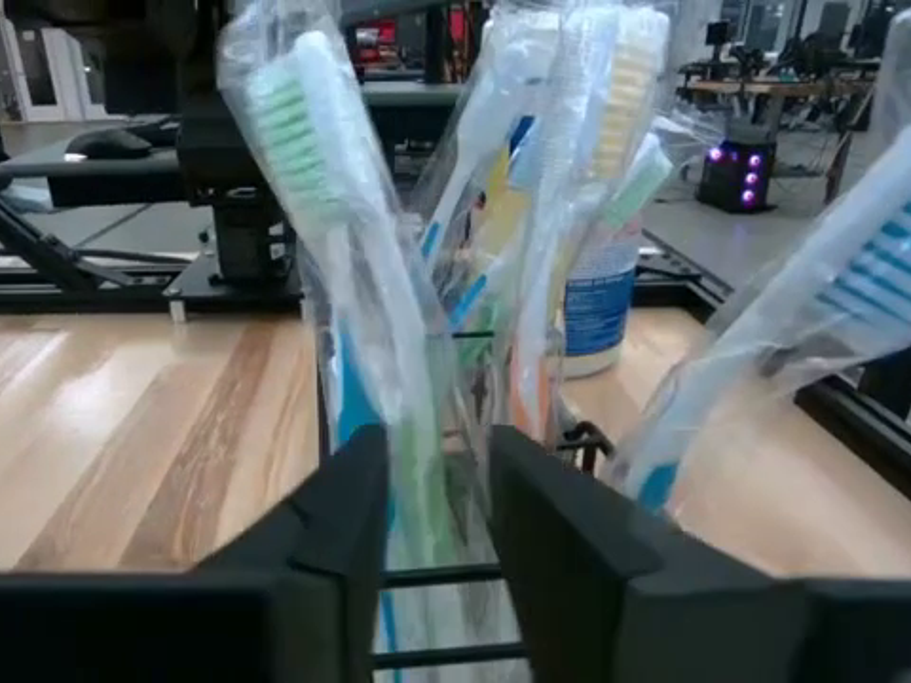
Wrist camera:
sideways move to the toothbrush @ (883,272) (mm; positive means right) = 49
